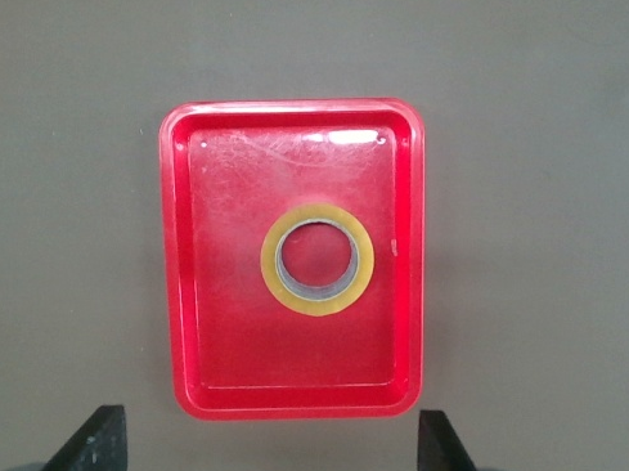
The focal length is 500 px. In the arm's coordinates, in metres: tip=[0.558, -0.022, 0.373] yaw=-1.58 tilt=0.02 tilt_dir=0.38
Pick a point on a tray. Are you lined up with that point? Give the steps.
Tray: at (216, 314)
Where the gripper would land: (298, 259)
Gap right in the image ≈ -0.090 m
Gap up in the image ≈ -0.060 m
Image right, in the arm's axes = (cos(yaw), sin(yaw)) = (cos(-1.58), sin(-1.58)) = (-0.009, -1.000)
Image up, in the arm's axes = (-sin(yaw), cos(yaw)) = (1.000, -0.009)
Move = gap right · image right + gap up · image up = -0.090 · (-0.009, -1.000) + (-0.060) · (1.000, -0.009) = (-0.059, 0.091) m
Target = tip + move = (0.558, -0.022) + (-0.059, 0.091) = (0.499, 0.069) m
Length of the move = √((-0.059)² + 0.091²) = 0.108 m
Lined up (within 0.02 m)? 0.108 ≥ 0.02, so no
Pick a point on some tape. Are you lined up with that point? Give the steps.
Tape: at (317, 259)
Where the gripper would land: (298, 259)
Gap right in the image ≈ 0.021 m
Gap up in the image ≈ 0.000 m
Image right, in the arm's axes = (cos(yaw), sin(yaw)) = (cos(-1.58), sin(-1.58)) = (-0.009, -1.000)
Image up, in the arm's axes = (-sin(yaw), cos(yaw)) = (1.000, -0.009)
Move = gap right · image right + gap up · image up = 0.021 · (-0.009, -1.000) + 0.000 · (1.000, -0.009) = (0.000, -0.021) m
Target = tip + move = (0.558, -0.022) + (0.000, -0.021) = (0.558, -0.043) m
Length of the move = √(0.000² + (-0.021)²) = 0.021 m
Lined up (within 0.02 m)? 0.021 ≥ 0.02, so no
